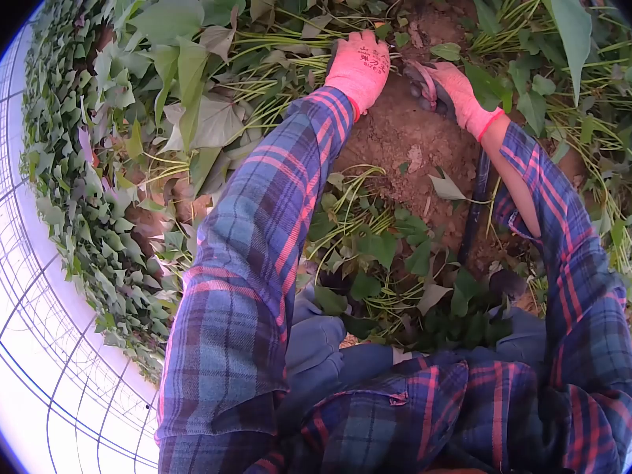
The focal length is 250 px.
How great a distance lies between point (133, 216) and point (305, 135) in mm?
764

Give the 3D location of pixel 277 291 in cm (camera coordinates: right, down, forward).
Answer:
(-2.8, 3.9, 17.4)

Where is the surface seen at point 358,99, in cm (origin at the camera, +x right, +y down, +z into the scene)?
(4.9, -16.9, 26.1)

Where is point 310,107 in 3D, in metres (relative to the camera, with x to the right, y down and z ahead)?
(-0.007, -0.134, 0.229)

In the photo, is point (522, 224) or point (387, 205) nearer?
point (522, 224)

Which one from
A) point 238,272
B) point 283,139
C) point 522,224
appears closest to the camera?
point 238,272

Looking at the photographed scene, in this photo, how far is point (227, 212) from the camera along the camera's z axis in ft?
0.600

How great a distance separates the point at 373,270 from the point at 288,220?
0.387 metres

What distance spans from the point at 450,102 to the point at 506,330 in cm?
36.8

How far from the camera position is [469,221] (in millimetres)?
401

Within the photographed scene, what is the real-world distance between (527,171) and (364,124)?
1.002 ft

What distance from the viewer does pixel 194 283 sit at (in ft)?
0.520

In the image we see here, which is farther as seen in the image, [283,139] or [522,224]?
[522,224]

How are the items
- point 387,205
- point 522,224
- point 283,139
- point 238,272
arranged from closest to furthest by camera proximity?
point 238,272 → point 283,139 → point 522,224 → point 387,205

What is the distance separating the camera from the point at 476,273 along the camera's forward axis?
1.495 feet

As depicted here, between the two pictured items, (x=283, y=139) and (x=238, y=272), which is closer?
(x=238, y=272)

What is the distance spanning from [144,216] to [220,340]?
0.791 meters

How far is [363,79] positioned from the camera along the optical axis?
0.262 metres

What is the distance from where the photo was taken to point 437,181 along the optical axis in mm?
337

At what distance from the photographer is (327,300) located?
39.8 centimetres

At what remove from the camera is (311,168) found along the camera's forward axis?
22.1cm

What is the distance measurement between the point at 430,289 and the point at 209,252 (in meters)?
0.335

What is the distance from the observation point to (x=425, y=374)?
6.82 inches
